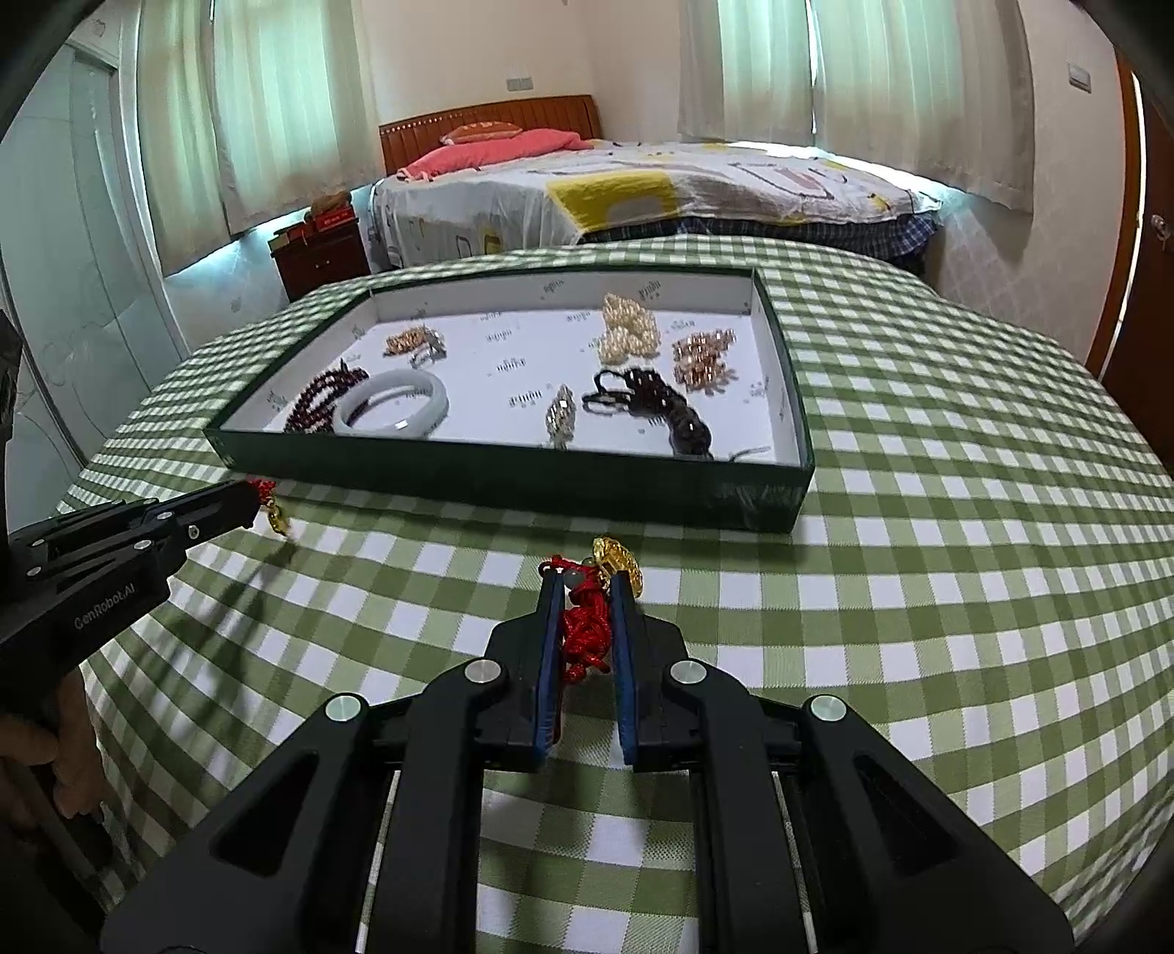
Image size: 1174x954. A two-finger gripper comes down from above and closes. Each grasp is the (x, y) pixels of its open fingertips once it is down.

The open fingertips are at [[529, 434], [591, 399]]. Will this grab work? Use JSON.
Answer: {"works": false, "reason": "slips"}

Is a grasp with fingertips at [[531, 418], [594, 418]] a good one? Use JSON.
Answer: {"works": true}

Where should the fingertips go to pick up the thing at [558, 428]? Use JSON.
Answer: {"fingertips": [[527, 420], [597, 417]]}

